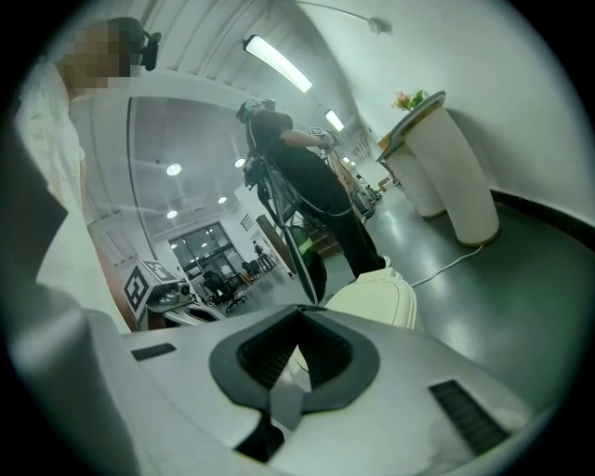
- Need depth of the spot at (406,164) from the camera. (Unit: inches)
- about 39.2 in
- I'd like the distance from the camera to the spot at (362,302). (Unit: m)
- about 0.272 m
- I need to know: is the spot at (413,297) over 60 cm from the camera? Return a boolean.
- false
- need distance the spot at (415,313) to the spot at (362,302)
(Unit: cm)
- about 11.0 cm
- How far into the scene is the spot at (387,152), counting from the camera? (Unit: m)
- about 1.040 m
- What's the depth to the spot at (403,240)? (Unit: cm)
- about 117.9 cm
